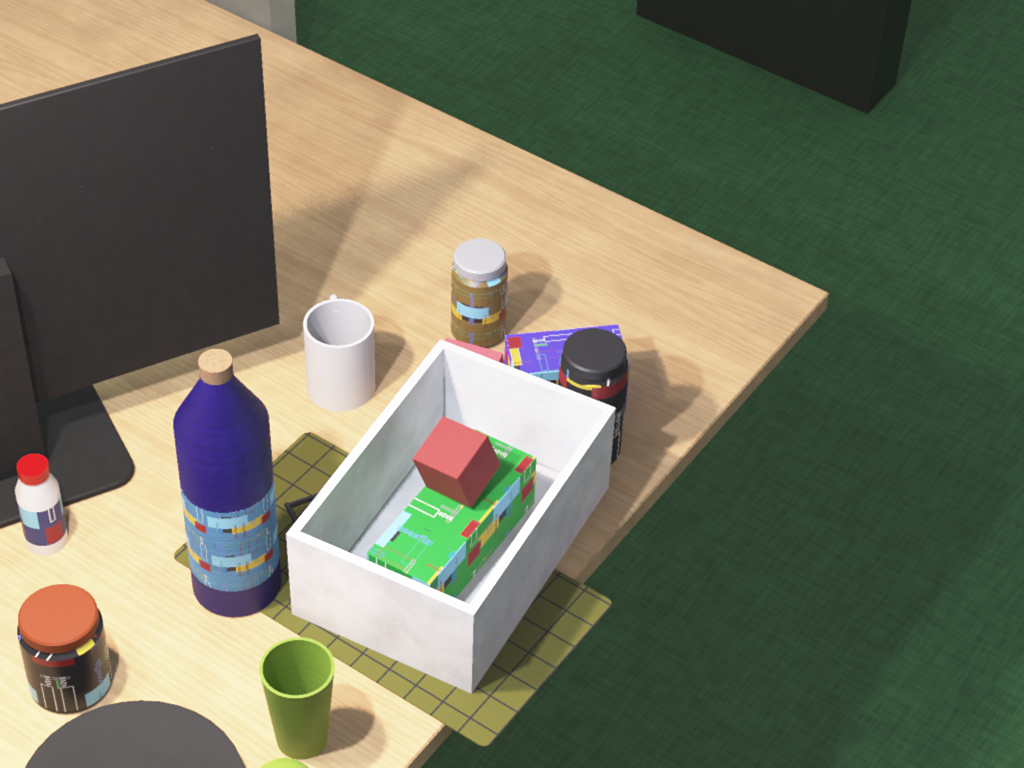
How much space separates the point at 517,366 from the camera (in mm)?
2281

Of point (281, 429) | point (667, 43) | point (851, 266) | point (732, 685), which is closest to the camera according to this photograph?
point (281, 429)

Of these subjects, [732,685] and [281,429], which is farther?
[732,685]

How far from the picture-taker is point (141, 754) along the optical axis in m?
2.01

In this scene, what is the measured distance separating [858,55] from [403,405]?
1.91m

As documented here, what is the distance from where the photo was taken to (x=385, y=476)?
2210 mm

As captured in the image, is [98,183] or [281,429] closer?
[98,183]

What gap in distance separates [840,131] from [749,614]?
112.6 cm

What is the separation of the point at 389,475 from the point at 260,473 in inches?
9.34

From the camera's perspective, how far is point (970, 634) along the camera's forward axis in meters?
3.10

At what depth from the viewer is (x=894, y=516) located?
324.7cm

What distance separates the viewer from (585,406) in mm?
2184

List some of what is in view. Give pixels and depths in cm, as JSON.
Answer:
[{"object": "bottle", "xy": [227, 491], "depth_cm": 199.9}]

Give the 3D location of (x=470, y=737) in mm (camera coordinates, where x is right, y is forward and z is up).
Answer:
(-39, 2039, -331)

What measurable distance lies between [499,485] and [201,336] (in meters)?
0.36

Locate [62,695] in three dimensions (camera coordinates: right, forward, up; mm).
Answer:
(-418, 2023, -289)

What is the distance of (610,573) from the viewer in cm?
315.5

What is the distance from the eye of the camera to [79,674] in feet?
6.59
